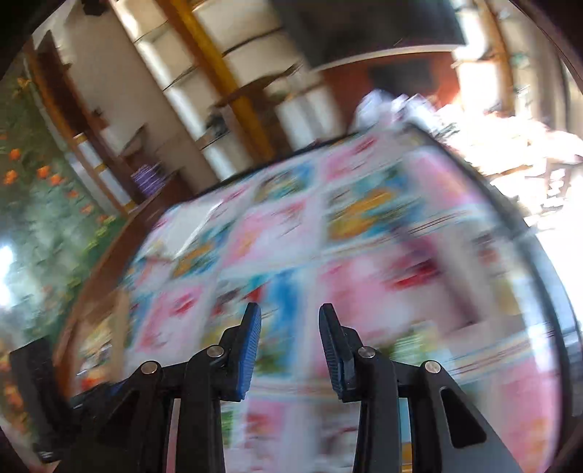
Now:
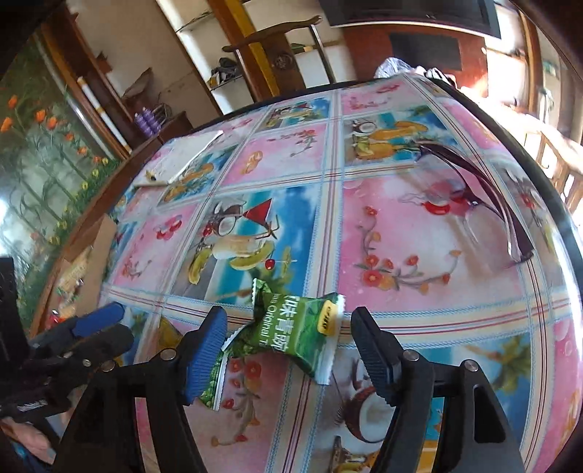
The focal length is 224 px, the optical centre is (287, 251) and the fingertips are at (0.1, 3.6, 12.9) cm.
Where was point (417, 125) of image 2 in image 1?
[388, 191]
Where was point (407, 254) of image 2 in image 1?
[377, 327]
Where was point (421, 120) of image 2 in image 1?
[393, 184]
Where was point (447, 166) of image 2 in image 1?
[413, 236]
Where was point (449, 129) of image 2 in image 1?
[417, 191]
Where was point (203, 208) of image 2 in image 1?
[210, 289]
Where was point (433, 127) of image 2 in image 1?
[403, 191]
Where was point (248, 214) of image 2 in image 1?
[248, 297]
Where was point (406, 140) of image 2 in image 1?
[378, 212]
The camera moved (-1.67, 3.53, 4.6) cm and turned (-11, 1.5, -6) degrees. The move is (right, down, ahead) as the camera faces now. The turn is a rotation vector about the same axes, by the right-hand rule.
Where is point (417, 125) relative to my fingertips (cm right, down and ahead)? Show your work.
Same point in image 1: (388, 191)
Lens distortion: too large to triangulate
Depth ≈ 20.2 cm
Right of the camera ≈ 15.3 cm
Down from the camera ≈ -15.0 cm
From the fingertips = (right, down, depth) − fingertips = (15.3, -15.0, 20.2) − (0.1, 3.6, 12.9) = (15.2, -18.6, 7.3) cm
Is that point where the fingertips would close? no
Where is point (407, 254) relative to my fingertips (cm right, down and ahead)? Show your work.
Same point in image 1: (377, 327)
Lens distortion: too large to triangulate
Depth ≈ 13.4 cm
Right of the camera ≈ 8.0 cm
Down from the camera ≈ 0.2 cm
From the fingertips = (right, down, depth) − fingertips = (8.0, 0.2, 13.4) − (0.1, 3.6, 12.9) = (7.9, -3.4, 0.5) cm
Is that point where the fingertips would close? no
